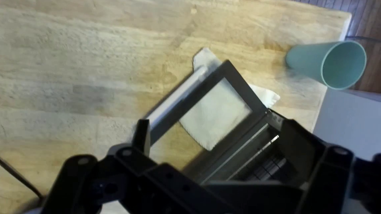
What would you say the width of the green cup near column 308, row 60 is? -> Approx. 3.4 inches
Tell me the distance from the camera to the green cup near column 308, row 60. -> Approx. 18.7 inches
